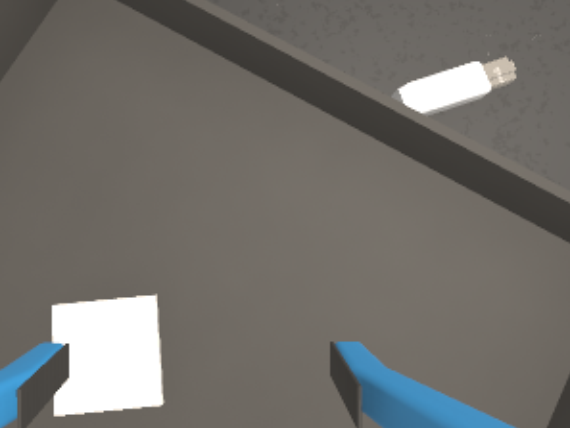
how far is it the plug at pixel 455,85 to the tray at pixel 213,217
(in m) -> It's about 0.127 meters.
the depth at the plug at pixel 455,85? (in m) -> Looks like 0.206 meters.
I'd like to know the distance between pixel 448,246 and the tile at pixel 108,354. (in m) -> It comes to 0.159 meters.
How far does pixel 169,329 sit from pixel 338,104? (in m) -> Looks like 0.125 meters.
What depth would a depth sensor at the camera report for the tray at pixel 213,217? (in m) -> I'd estimate 0.197 meters.
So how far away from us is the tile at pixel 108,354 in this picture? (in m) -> Roughly 0.182 meters.
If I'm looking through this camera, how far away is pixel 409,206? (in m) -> About 0.207 meters from the camera.
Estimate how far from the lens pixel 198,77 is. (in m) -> About 0.204 meters.
